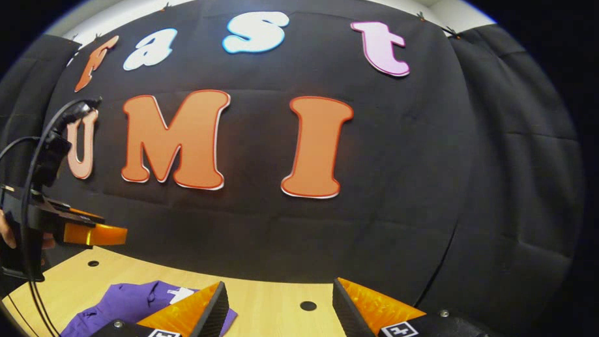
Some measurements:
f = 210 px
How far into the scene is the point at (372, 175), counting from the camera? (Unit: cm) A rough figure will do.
around 56 cm

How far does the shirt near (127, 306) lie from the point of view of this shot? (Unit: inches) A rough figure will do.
around 11 in

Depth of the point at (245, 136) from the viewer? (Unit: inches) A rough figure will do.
around 20 in

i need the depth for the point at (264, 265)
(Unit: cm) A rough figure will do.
around 59 cm

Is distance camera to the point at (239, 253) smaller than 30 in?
yep

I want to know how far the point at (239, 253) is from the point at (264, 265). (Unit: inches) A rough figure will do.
around 4 in

